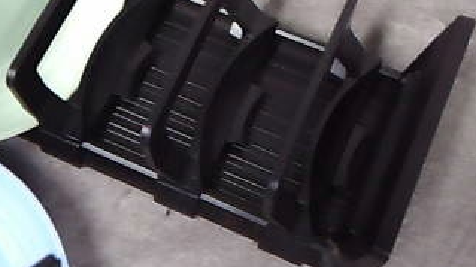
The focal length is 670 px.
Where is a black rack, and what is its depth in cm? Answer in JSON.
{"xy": [246, 139], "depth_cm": 35.4}
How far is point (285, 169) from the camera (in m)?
0.28
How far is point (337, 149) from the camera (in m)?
0.35
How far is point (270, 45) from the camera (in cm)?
36.5
